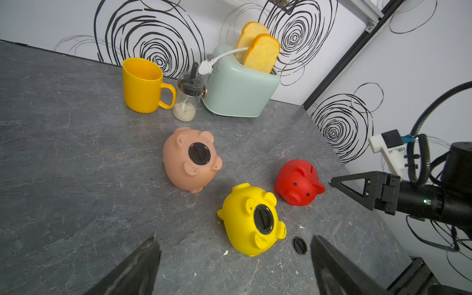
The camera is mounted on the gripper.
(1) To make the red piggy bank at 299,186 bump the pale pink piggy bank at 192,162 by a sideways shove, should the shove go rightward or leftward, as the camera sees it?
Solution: Leftward.
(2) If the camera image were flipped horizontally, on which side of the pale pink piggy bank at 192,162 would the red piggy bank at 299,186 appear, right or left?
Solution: Left.
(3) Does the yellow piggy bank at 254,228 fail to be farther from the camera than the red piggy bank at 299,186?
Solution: Yes.
